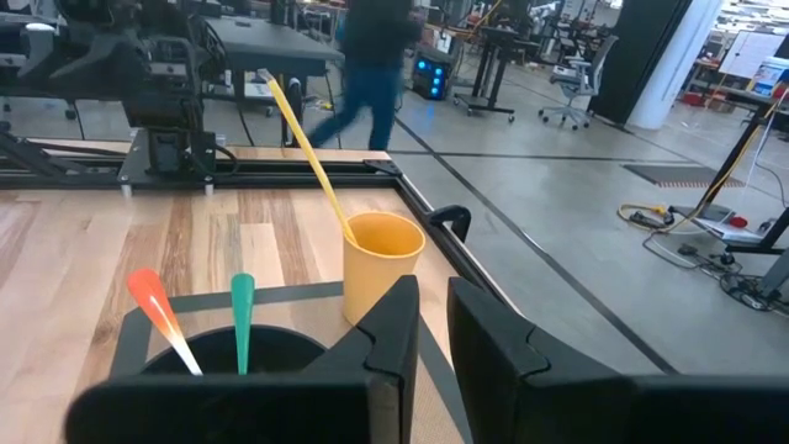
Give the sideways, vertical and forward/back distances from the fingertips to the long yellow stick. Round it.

Left by 0.08 m, then up by 0.00 m, then forward by 0.22 m.

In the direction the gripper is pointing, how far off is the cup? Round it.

0.23 m.

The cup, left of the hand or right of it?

Left.

